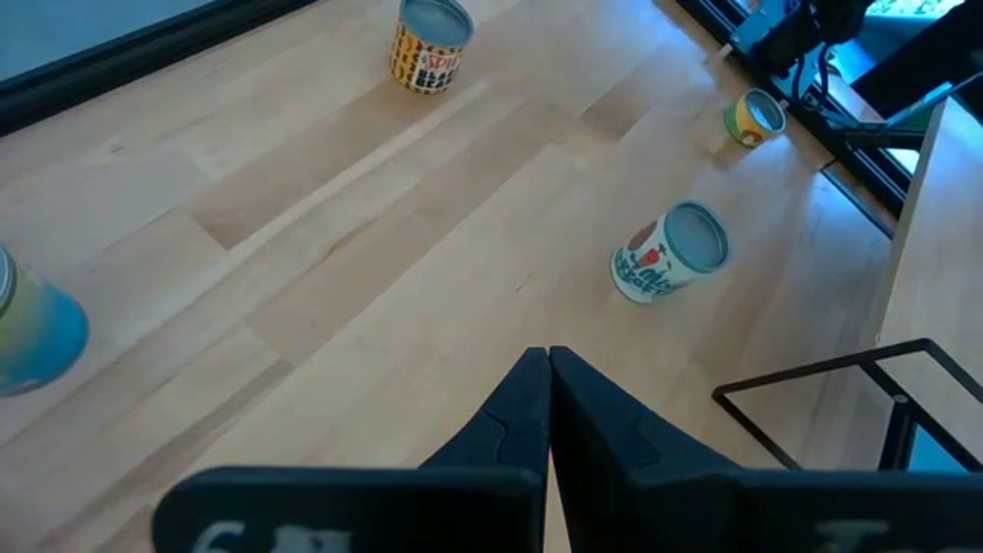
If a hook dragged the small can at [678, 251] horizontally until it reached the nearer side edge of the picture, would it move left or right?
Right.
Sweeping your gaze from the left side of the picture, which of the small can at [678, 251] or the yellow-green can at [435, 29] would you notice later?
The small can.
Zoomed in at the top of this image and scrolling down, which of the yellow-green can at [435, 29] or the small can at [678, 251] comes into view first?
The yellow-green can.
